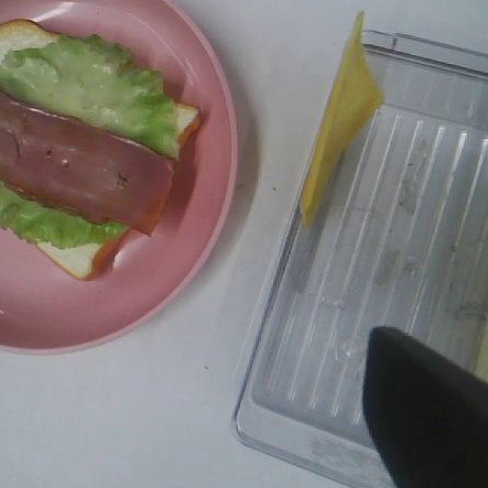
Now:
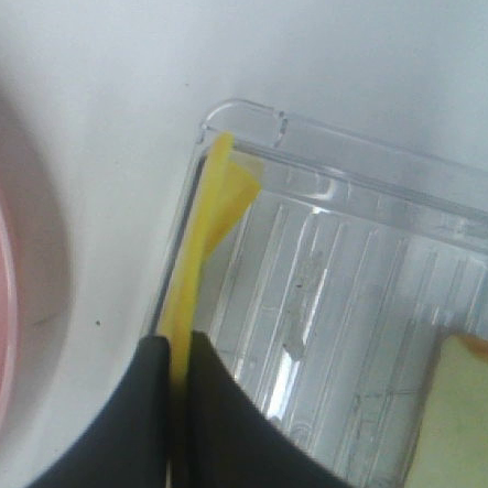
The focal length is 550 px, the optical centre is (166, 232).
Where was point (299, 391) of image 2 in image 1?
[411, 237]
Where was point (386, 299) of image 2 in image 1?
[474, 177]
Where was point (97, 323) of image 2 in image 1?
[273, 188]
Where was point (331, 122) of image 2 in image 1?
[431, 63]
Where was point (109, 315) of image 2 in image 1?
[282, 183]
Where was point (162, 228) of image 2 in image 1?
[318, 130]
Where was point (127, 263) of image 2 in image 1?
[294, 151]
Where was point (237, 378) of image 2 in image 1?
[367, 227]
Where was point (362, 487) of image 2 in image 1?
[461, 307]
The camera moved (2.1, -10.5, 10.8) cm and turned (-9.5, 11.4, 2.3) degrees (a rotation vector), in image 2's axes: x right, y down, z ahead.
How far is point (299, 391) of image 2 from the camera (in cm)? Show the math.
In image 1: (411, 237)
Lens distortion: small
Without the rotation = (411, 237) rotated by (9.5, -11.4, -2.3) degrees = (289, 140)
Disparity in y = 140 - 391 = -251 px
Pixels from centre = 140 - 232 = -92 px
Depth = (focal length * move down - pixels from centre * move ahead) / disparity = (550 * (-10.5) - (-92) * 10.8) / (-251) = (-5775 - (-993.6)) / (-251) = -4781.4 / (-251) = 19.0 cm
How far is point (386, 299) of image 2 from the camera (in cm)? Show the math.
In image 1: (474, 177)
Lens distortion: small
Without the rotation = (474, 177) rotated by (9.5, -11.4, -2.3) degrees = (346, 81)
Disparity in y = 81 - 299 = -218 px
Pixels from centre = 81 - 232 = -151 px
Depth = (focal length * move down - pixels from centre * move ahead) / disparity = (550 * (-10.5) - (-151) * 10.8) / (-218) = (-5775 - (-1630.8)) / (-218) = -4144.2 / (-218) = 19.0 cm
